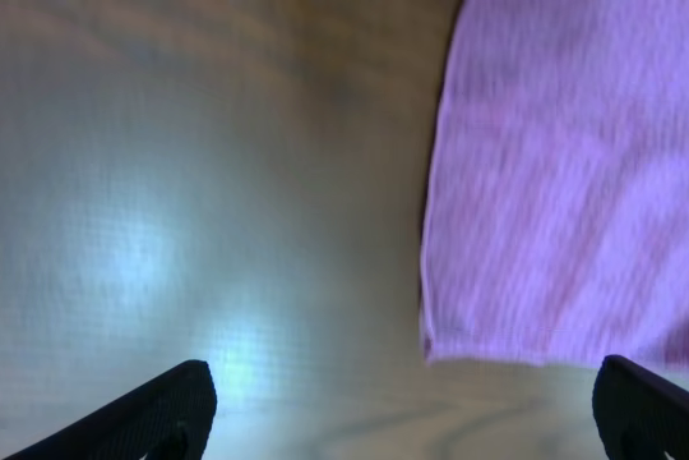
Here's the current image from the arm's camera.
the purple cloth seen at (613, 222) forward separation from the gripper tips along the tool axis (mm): 177
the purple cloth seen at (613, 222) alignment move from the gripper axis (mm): right 144; down 43
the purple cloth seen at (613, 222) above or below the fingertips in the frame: above
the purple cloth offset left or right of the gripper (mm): right 144
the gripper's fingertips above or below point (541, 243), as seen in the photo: below
